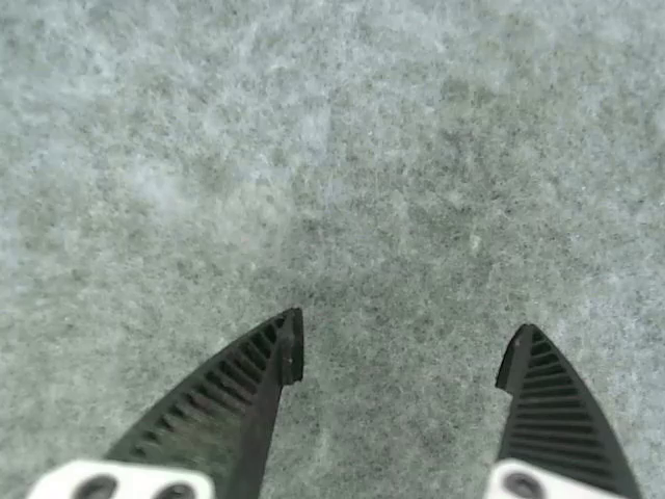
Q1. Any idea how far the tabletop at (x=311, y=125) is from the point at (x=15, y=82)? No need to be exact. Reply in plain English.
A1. Taking depth into account, the tabletop at (x=311, y=125) and the point at (x=15, y=82) are 10 centimetres apart.

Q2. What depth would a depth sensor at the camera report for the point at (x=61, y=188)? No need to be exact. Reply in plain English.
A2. Measured from the camera, the point at (x=61, y=188) is 16 centimetres away.

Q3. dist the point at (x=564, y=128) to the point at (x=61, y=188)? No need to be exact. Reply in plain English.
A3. Measured point to point, the point at (x=564, y=128) and the point at (x=61, y=188) are 18 centimetres apart.

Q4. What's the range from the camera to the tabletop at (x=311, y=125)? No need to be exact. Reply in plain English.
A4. The range from the camera to the tabletop at (x=311, y=125) is 17 centimetres.

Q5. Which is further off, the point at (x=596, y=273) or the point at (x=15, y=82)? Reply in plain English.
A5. Between the point at (x=596, y=273) and the point at (x=15, y=82), the object deeper in the scene is the point at (x=596, y=273).

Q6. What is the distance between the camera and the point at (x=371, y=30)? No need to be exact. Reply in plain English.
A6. From the look of it, the point at (x=371, y=30) is 17 centimetres from the camera.

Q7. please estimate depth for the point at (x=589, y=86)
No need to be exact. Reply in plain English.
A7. The z-distance from the camera to the point at (x=589, y=86) is 18 centimetres.

